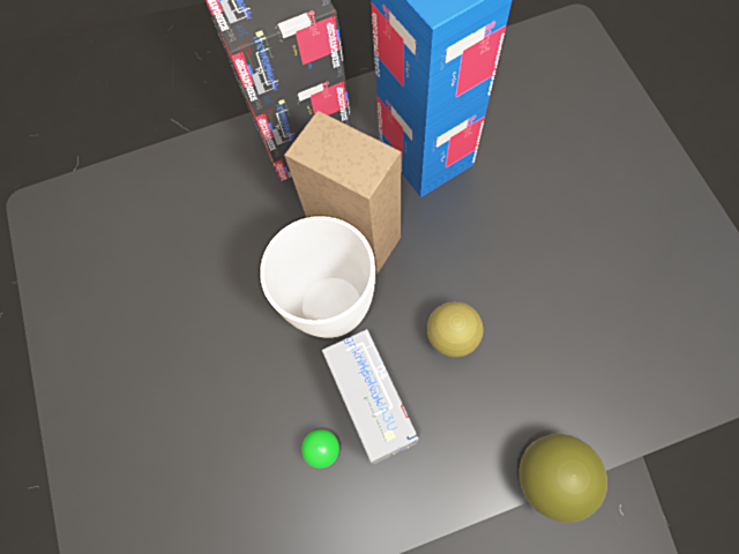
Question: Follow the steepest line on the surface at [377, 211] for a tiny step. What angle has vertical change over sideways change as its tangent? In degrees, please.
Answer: 90 deg

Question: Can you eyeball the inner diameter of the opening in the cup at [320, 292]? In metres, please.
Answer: 0.073 m

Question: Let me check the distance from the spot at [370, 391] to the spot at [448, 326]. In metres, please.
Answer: 0.077 m

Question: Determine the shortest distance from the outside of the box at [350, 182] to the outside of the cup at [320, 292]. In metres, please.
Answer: 0.005 m

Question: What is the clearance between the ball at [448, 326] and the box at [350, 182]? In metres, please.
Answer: 0.060 m

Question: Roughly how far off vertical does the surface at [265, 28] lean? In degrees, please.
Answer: 90 deg

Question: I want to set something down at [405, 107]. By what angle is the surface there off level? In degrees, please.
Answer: 90 deg

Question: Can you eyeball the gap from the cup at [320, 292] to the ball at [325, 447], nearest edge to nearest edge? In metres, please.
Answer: 0.068 m

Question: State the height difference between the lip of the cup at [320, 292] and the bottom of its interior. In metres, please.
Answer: 0.087 m

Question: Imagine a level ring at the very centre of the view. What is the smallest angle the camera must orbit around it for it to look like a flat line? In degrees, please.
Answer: 70 deg

